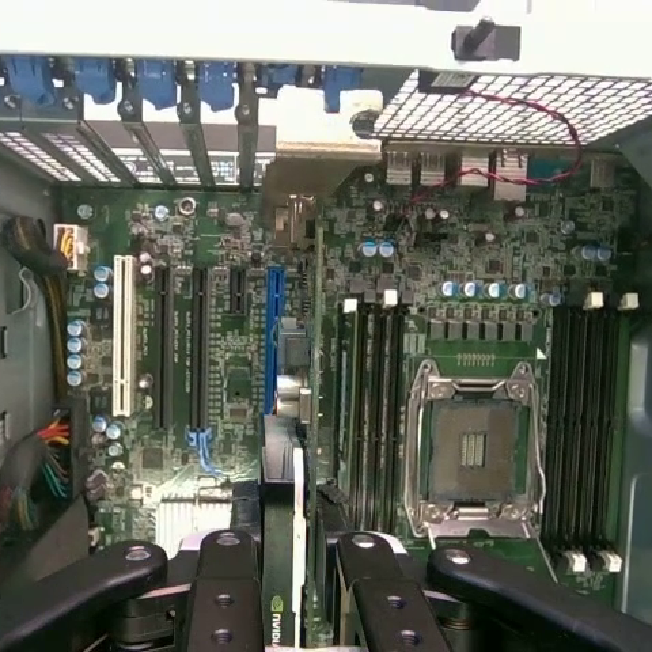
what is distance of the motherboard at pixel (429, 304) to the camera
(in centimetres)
30.1 centimetres

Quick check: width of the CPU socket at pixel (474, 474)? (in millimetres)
78 millimetres

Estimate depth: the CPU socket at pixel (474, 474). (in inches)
12.0 inches

